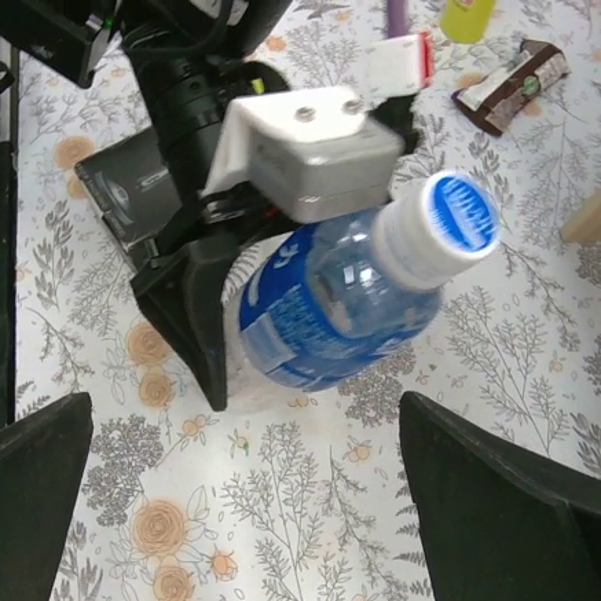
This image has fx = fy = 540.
From the camera's view, which side of the blue-topped white cap seen at (439, 227) should I push, right or left, to slide it away from the bottle seen at (348, 289)?
Left
If a vertical line swept across the image from left to right, which would it hit last: the blue-topped white cap seen at (439, 227) or the bottle seen at (348, 289)?
The blue-topped white cap
